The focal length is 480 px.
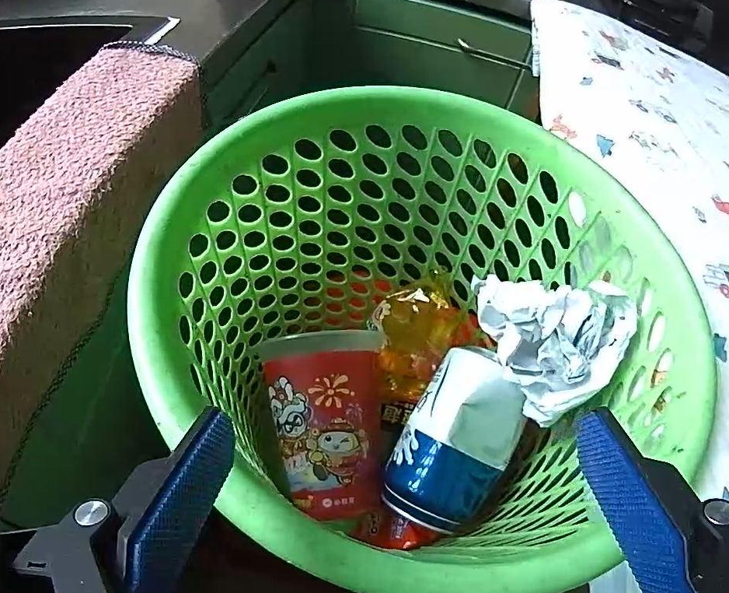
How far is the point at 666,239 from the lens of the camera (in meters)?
0.228

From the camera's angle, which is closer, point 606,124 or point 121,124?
point 121,124

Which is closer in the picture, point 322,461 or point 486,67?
point 322,461

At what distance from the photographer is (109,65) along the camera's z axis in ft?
0.967

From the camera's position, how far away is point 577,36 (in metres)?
0.428

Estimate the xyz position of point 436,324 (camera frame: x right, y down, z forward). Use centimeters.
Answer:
(5.3, 2.0, 35.1)

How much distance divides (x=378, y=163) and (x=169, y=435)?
0.724ft

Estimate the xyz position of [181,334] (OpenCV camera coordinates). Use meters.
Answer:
(-0.078, 0.016, 0.194)

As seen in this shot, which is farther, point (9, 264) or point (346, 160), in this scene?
point (346, 160)

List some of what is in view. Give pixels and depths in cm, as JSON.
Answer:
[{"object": "blue can", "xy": [454, 440], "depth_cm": 26.4}]

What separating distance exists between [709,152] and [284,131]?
36.3 centimetres

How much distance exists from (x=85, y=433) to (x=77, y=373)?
0.044 meters

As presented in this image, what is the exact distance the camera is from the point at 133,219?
0.271 m

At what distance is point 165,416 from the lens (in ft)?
0.464

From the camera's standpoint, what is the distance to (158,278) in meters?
0.175

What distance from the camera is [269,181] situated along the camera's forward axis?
0.260 metres

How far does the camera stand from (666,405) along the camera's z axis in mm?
190

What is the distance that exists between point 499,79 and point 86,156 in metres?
0.591
